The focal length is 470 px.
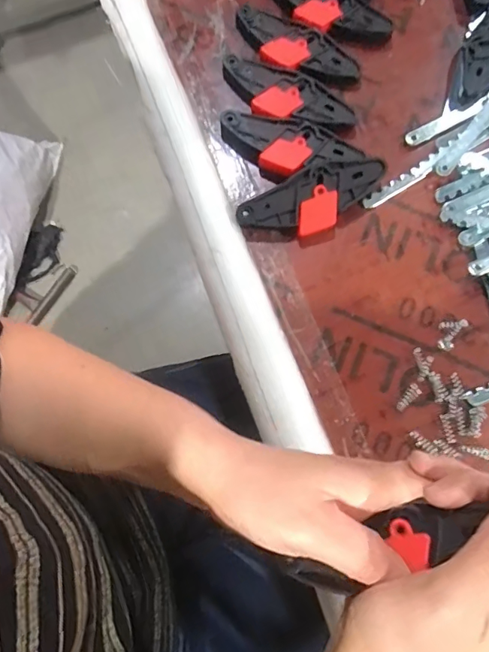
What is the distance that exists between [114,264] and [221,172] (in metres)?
0.78

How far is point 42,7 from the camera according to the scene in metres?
1.21

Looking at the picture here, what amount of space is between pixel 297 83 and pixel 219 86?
6.9 centimetres

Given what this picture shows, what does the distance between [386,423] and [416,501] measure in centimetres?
11.8

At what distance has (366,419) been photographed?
35.2 centimetres

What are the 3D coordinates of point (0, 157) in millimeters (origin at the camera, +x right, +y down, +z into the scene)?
(-536, -370, 1031)

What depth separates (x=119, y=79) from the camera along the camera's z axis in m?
1.25

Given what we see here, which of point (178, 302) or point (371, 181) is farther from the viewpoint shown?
point (178, 302)

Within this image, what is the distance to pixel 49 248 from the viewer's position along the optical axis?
1.12 meters

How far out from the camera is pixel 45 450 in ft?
0.93

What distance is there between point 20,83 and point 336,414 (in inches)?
51.26

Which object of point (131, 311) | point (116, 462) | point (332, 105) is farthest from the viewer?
point (131, 311)

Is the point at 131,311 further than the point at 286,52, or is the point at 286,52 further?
the point at 131,311

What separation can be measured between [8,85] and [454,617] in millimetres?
1447

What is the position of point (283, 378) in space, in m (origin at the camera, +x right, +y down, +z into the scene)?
(0.030, 0.039, 0.356)

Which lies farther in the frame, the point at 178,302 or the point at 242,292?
the point at 178,302

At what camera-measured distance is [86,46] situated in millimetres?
1268

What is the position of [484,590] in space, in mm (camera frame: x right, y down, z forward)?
(96, 106, 188)

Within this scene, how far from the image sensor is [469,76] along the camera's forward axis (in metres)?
0.41

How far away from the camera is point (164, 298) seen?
1080mm

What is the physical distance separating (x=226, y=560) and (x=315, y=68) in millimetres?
487

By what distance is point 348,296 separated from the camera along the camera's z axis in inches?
14.85

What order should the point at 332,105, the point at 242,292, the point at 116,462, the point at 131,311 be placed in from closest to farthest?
the point at 116,462 → the point at 242,292 → the point at 332,105 → the point at 131,311
